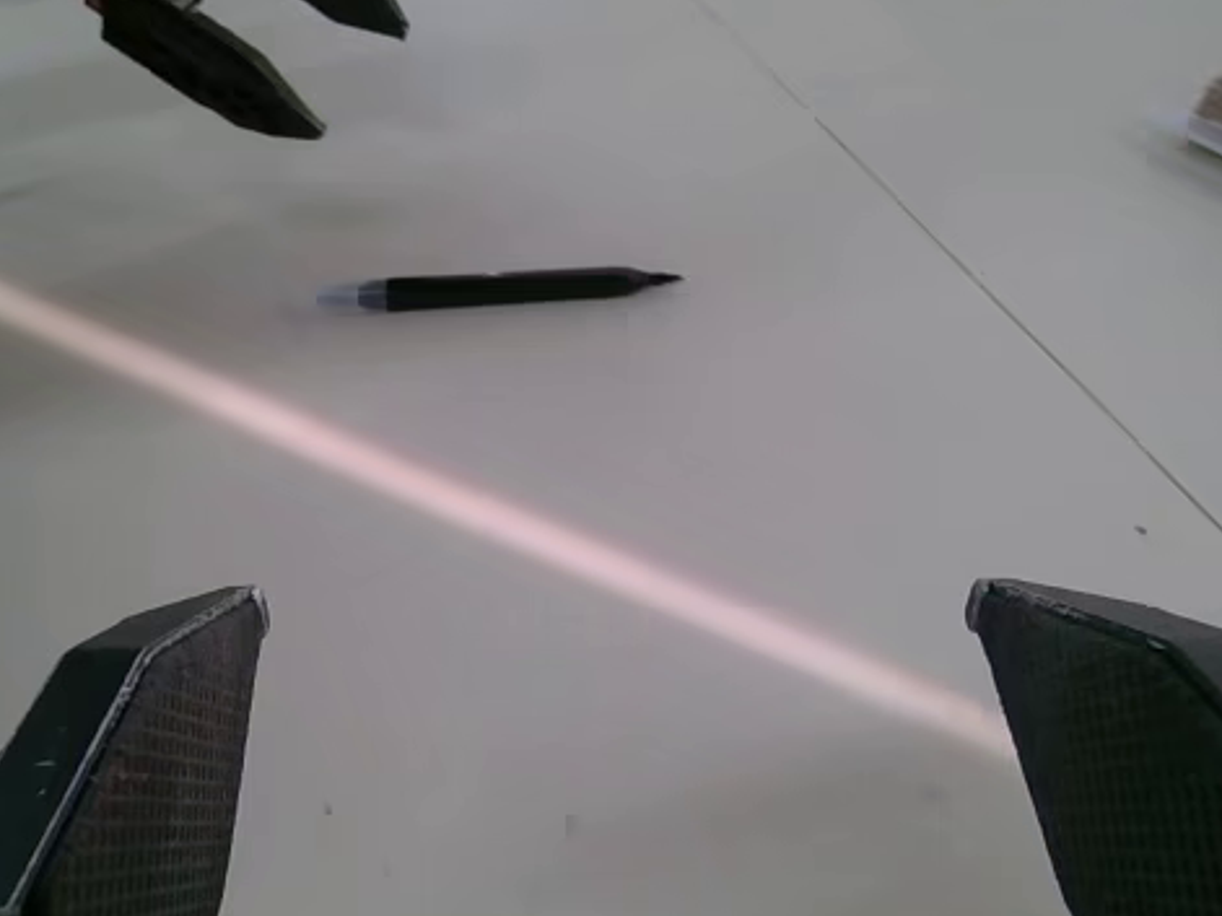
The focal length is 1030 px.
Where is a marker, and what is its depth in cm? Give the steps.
Position in the image: (577, 281)
Opposite edges: (320, 299), (680, 279)
Apparent size = √((680 - 320)² + (299 - 279)²) = 361 px
Real size ≈ 13.1 cm
Depth = focal length × real size / apparent size = 1030 × 13.1 / 361 = 37.4 cm
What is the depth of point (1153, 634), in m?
0.075
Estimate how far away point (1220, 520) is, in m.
0.292
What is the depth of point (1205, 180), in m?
0.404
